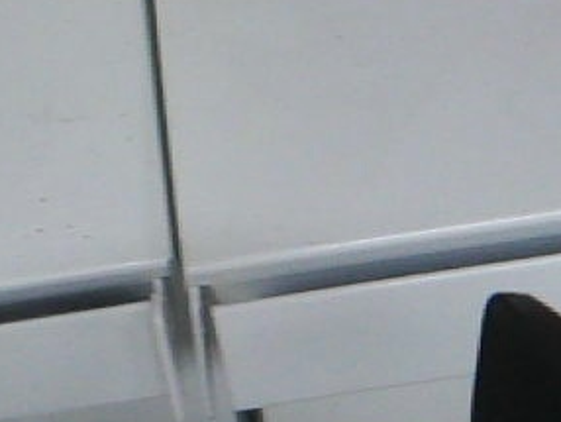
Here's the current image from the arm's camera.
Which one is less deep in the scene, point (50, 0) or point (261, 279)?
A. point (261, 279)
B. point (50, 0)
A
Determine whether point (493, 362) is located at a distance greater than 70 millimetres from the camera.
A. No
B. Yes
B
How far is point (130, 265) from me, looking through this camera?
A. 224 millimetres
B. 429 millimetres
A
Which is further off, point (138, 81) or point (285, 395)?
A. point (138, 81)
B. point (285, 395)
A
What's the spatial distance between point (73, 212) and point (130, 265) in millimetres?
21 millimetres
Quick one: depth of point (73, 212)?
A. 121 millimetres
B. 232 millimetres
B
